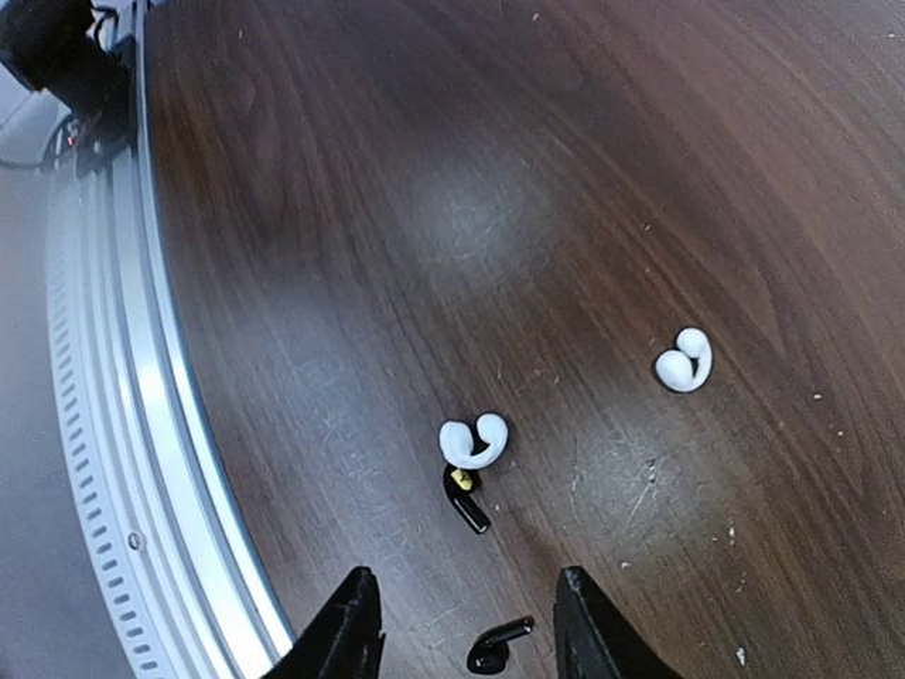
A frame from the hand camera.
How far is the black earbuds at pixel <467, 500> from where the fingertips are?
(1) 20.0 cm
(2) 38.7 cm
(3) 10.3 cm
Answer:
3
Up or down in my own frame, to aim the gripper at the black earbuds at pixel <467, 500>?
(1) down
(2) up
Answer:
1
